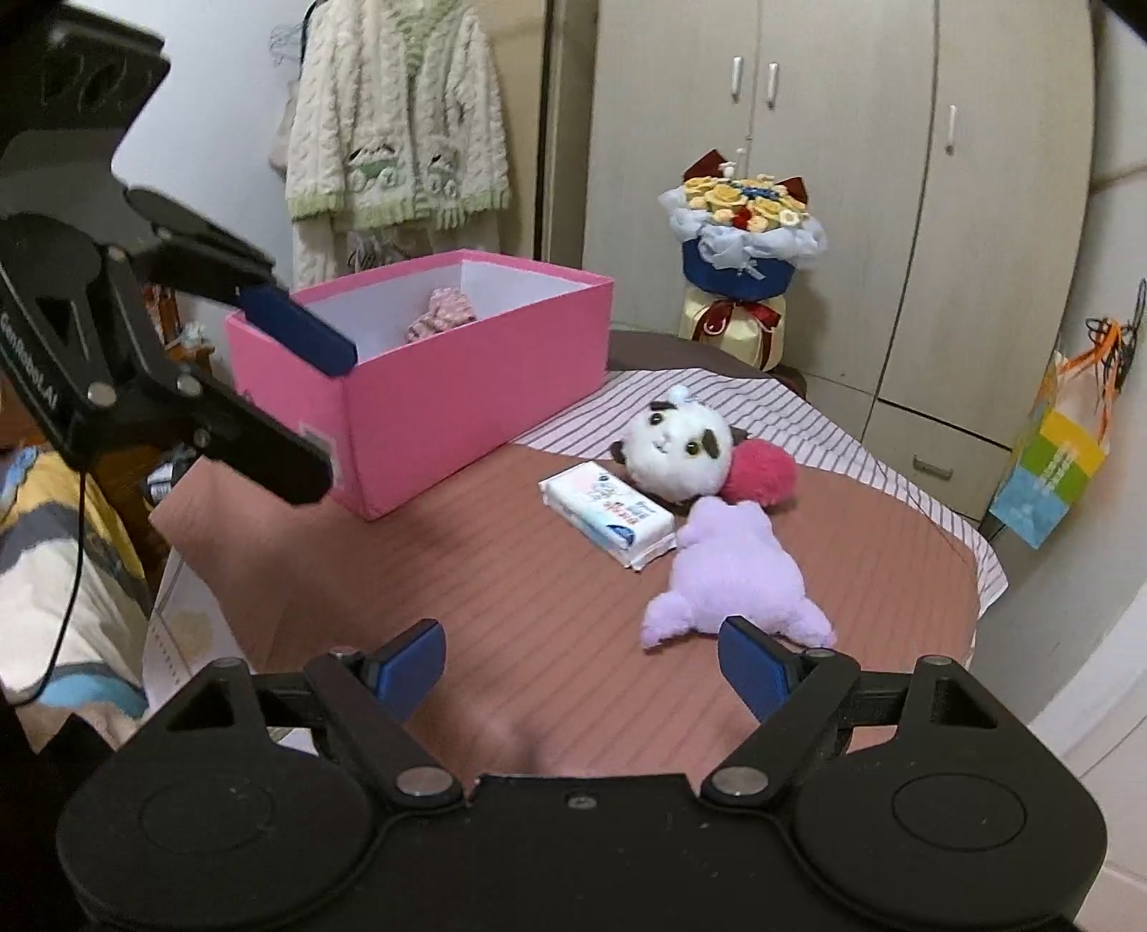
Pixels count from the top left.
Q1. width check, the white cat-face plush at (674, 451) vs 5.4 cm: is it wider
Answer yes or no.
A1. Yes.

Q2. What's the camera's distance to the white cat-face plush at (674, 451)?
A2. 326 mm.

